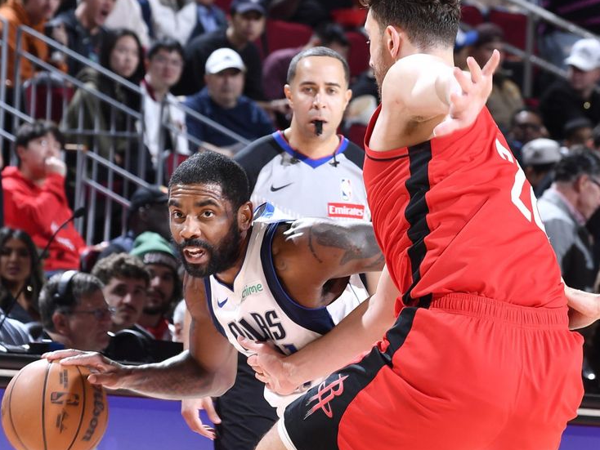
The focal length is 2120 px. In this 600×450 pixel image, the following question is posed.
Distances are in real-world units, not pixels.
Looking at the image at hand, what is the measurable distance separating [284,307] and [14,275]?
5.69 m

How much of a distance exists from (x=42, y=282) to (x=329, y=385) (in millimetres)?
7159

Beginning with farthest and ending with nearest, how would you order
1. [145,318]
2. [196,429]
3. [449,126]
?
[145,318] → [196,429] → [449,126]

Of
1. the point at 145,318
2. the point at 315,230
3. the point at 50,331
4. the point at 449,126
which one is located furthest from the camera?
the point at 145,318

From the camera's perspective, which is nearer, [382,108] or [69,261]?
[382,108]

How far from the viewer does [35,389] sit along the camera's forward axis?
272 inches

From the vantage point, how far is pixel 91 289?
10538mm

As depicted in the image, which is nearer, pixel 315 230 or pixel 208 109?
pixel 315 230

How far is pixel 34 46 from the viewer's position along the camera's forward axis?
1672 centimetres

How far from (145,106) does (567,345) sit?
11.0 metres

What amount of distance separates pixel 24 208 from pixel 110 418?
5.20 m

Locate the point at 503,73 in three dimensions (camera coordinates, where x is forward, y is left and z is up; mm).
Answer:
(20800, -1997, 1495)

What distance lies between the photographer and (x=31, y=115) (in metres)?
16.0

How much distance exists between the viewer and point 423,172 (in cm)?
549

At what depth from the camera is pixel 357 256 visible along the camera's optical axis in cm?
676

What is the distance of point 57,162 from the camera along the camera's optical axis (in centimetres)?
1410

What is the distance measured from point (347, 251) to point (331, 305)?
45 cm

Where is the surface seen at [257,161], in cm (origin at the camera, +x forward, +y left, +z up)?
(982, 20, 30)

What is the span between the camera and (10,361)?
8.44 m

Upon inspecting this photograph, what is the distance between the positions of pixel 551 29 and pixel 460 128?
18.0m

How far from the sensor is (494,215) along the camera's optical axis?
548 cm

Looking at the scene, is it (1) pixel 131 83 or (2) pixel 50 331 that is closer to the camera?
(2) pixel 50 331

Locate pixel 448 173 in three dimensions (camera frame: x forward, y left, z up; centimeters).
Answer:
(548, -38, 13)
